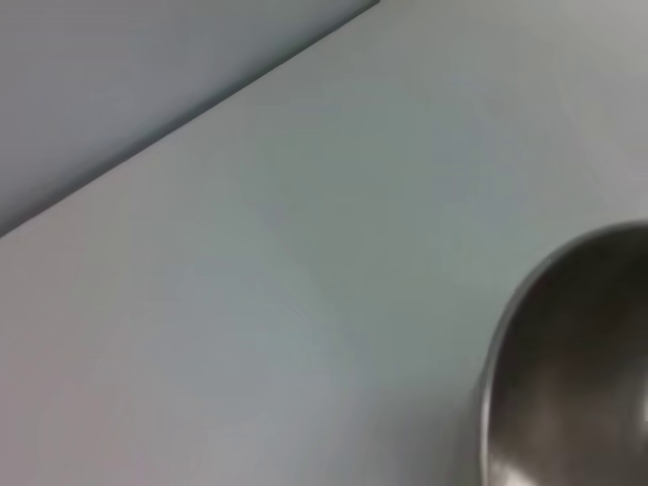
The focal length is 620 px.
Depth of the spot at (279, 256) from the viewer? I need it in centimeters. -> 32.9 cm.
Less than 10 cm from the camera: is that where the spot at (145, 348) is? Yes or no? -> No.
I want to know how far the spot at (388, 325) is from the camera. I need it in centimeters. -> 31.1 cm.
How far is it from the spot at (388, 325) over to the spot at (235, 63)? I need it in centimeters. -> 20.6 cm.
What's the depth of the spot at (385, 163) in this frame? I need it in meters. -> 0.370 m.
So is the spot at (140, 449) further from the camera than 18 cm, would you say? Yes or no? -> Yes.
